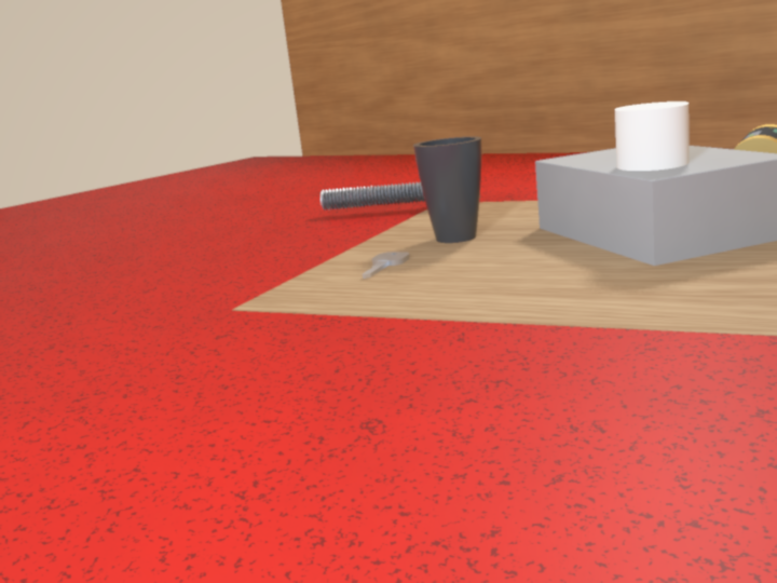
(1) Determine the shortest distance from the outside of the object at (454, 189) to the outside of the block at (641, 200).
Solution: About 0.04 meters.
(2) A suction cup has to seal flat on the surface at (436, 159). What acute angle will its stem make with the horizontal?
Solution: About 4°.
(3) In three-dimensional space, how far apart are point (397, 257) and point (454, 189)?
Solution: About 0.07 meters.
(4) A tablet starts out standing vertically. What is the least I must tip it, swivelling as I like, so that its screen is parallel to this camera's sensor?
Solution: About 16°.
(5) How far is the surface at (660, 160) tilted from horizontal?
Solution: About 90°.
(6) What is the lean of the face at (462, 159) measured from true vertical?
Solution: About 5°.
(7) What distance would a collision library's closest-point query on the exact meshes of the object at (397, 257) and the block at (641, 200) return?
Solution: About 0.11 meters.
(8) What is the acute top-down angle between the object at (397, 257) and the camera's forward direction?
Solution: About 25°.
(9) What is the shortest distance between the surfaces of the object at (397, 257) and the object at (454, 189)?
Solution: About 0.04 meters.
